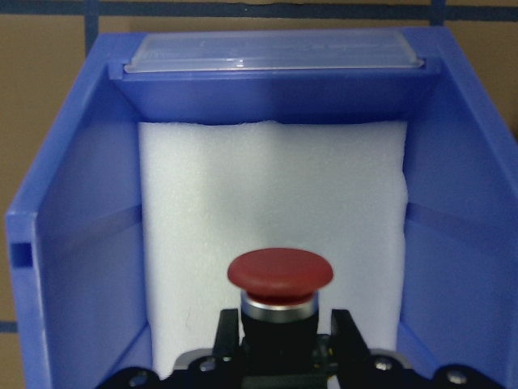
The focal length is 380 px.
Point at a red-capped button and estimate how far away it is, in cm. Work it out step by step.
Location: (276, 275)
Opposite edges: (228, 276), (332, 276)
Size in the image = 332 - 228 = 104 px
True size ~ 4.0 cm
Depth = focal length * true size / size in the image = 380 * 4.0 / 104 = 14.6 cm
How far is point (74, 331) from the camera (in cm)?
16.6
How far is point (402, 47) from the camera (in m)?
0.203
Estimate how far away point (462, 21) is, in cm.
25.9
